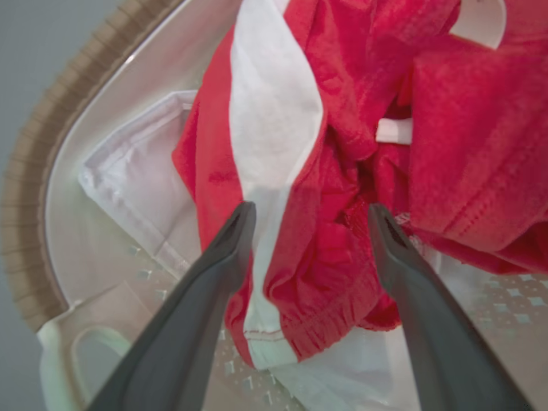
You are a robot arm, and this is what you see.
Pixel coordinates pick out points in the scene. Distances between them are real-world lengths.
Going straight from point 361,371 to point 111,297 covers 132 mm.
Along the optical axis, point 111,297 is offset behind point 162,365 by 55 mm.
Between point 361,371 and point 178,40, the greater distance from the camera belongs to point 361,371.
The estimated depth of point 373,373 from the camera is 154 mm.
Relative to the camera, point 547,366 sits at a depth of 118 mm.
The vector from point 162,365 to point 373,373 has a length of 138 mm.
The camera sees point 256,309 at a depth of 116 mm.
